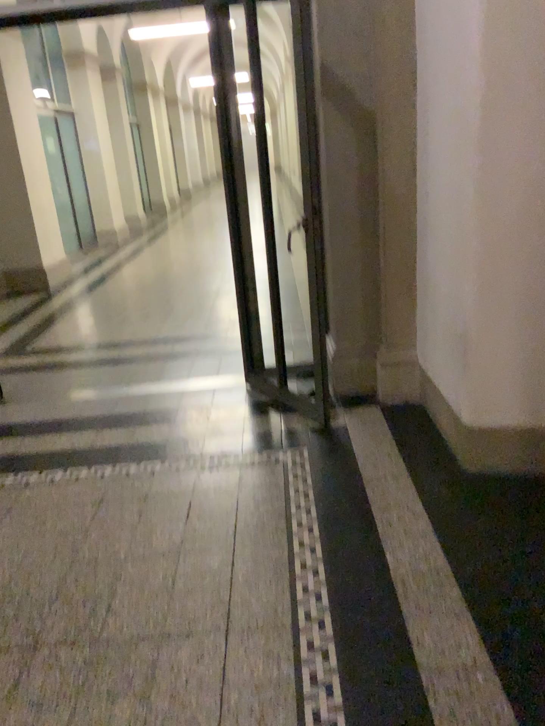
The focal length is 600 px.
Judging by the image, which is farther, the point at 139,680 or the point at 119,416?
the point at 119,416

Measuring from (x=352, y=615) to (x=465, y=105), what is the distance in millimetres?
1760

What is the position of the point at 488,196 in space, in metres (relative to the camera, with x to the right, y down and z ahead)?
(0.80, -0.59, 2.22)

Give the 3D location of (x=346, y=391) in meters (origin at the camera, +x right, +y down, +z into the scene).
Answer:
(0.43, 0.21, 3.44)

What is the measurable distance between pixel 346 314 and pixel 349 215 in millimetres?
577

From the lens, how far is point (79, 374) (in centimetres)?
409

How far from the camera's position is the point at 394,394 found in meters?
3.35

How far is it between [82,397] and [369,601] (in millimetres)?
2402

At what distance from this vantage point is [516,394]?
2.44m

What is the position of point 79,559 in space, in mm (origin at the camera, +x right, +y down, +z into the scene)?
(-707, 751, 2230)

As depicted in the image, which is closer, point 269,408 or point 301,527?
point 301,527

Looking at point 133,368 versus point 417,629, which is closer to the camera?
point 417,629

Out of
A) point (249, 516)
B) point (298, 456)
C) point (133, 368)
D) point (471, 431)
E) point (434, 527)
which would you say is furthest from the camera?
point (133, 368)

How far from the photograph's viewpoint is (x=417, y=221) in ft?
9.80

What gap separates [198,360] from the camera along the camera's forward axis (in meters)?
4.13

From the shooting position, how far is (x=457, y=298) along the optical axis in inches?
96.7

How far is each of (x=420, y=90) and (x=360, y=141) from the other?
0.42 m

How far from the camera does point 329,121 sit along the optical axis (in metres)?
3.05

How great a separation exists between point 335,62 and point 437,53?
0.62 meters

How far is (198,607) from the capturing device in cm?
194

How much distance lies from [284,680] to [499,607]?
0.69 metres

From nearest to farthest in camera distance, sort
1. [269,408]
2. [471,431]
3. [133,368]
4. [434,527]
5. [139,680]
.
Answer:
[139,680] → [434,527] → [471,431] → [269,408] → [133,368]

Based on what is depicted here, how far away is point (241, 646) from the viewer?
1.77 m
